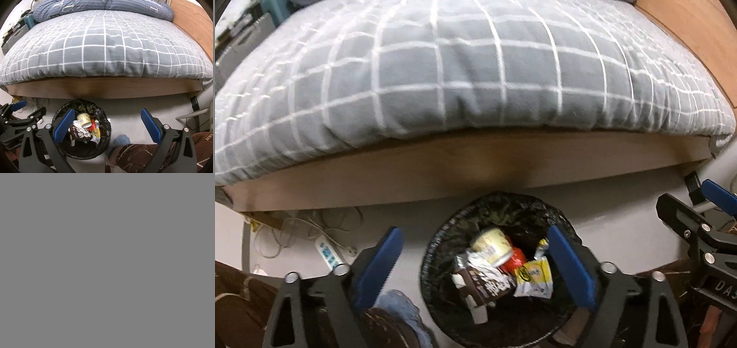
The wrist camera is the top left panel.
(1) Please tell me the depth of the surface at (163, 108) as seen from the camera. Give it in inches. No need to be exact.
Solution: Roughly 24 inches.
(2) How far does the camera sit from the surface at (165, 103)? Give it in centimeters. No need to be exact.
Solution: Somewhere near 63 centimeters.
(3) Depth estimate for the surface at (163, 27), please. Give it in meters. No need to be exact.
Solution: 0.33 meters from the camera.
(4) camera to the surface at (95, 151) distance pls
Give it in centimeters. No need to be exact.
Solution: It's about 27 centimeters away.
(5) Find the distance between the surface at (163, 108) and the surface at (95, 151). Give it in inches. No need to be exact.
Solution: approx 26 inches
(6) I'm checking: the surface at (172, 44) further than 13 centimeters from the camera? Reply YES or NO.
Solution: YES
